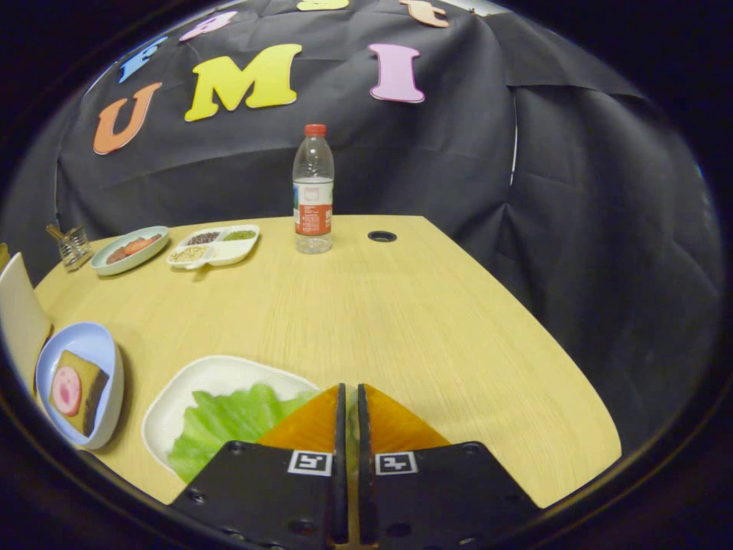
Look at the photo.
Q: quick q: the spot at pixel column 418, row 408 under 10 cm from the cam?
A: No.
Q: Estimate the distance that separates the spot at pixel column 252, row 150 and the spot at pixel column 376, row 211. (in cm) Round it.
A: My estimate is 44 cm.
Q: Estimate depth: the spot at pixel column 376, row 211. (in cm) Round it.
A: Around 75 cm.
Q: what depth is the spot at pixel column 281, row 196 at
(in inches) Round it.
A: I'd say 26 in.
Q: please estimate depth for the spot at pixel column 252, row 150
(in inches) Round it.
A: I'd say 22 in.
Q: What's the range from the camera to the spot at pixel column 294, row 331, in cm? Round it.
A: Roughly 24 cm.
